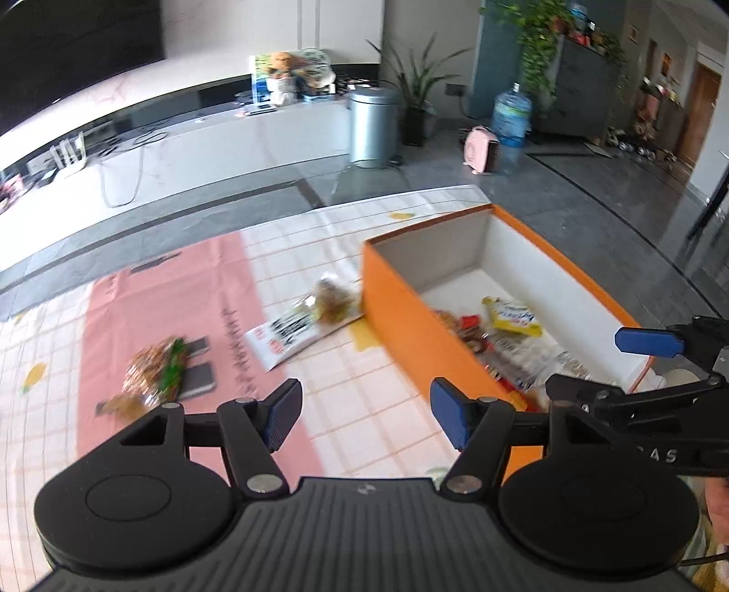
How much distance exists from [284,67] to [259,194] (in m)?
0.701

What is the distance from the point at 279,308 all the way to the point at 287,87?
1.529m

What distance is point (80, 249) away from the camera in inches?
45.02

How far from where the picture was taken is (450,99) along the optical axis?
6.636 ft

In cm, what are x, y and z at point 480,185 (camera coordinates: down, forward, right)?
(-61.6, 159.7, 58.0)

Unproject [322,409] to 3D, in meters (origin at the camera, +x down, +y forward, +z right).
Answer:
(0.108, 0.341, -0.046)

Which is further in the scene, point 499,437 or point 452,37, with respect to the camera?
point 452,37

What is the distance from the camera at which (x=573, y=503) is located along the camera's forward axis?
0.156 feet

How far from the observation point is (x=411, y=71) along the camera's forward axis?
66.39 inches

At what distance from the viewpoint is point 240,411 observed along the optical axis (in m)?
0.089

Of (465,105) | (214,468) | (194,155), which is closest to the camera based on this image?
(214,468)

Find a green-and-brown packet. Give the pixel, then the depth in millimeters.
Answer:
[157, 369], 322 millimeters

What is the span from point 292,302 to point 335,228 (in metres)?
0.170

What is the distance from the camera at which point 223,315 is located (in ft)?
1.372

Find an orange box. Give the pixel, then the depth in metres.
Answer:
[401,314], 0.334 metres

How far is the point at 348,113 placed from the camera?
1576mm

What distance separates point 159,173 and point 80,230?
1.745ft

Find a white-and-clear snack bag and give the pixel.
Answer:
(305, 328)

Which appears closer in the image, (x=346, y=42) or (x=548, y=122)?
(x=346, y=42)

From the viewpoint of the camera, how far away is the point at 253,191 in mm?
1441
